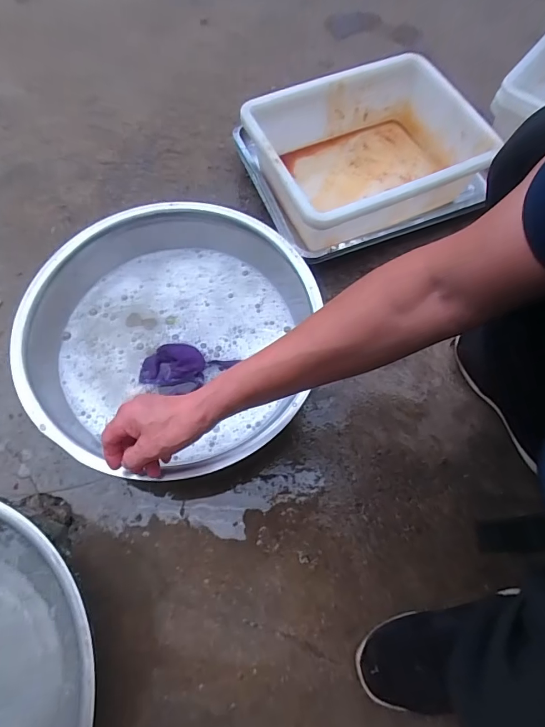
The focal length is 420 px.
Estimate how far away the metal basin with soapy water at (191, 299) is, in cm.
61.8
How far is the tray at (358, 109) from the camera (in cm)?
74.2
